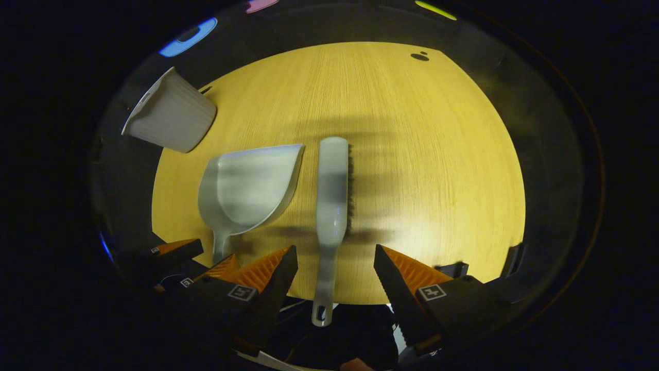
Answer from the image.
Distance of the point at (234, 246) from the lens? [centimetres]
Somewhere near 24.3 cm.

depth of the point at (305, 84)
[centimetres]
29.6 cm or so.

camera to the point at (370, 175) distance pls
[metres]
Roughly 0.230 m.

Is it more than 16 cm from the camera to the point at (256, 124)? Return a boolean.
True

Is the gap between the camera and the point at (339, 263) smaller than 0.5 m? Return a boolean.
True

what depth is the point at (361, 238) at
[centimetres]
Looks like 21.3 cm.

